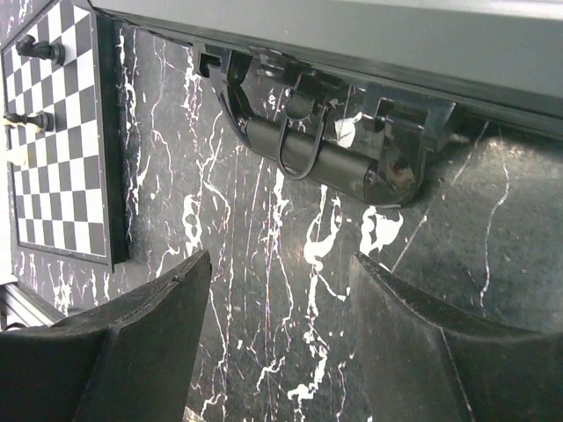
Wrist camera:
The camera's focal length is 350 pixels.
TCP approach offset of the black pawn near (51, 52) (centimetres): 30.1
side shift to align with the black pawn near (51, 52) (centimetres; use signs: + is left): 25.5
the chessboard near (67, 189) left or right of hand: left
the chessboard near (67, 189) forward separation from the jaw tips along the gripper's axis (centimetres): 20.5
